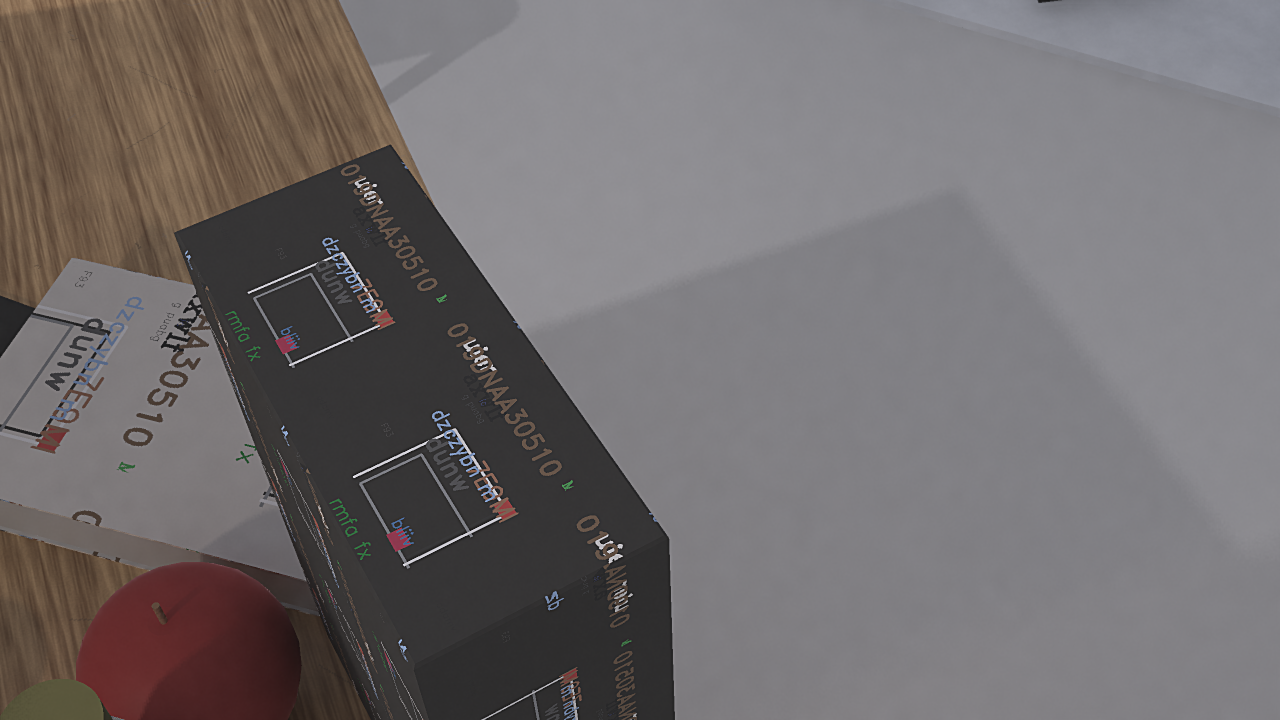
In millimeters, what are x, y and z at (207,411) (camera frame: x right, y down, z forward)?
(-173, 21, 629)

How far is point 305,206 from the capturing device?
0.424 meters

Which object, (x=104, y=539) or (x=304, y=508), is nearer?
(x=304, y=508)

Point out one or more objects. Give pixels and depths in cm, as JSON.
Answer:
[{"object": "box", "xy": [431, 462], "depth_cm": 37.0}]

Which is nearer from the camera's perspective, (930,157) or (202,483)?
(202,483)

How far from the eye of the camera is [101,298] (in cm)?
66.8

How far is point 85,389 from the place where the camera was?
638 mm

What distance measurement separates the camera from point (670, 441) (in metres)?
1.678

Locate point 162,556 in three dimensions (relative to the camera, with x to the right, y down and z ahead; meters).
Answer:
(-0.183, 0.075, 0.604)

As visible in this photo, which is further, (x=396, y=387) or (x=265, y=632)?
(x=265, y=632)

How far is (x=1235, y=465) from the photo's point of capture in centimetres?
163.6

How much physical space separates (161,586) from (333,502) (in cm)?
19.6

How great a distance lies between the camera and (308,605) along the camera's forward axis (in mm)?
598

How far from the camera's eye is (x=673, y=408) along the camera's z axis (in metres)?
1.705

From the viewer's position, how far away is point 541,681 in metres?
0.371

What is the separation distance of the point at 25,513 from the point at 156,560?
5.5 centimetres

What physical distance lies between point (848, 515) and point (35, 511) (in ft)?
3.621

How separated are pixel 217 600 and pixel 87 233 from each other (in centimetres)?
27.0
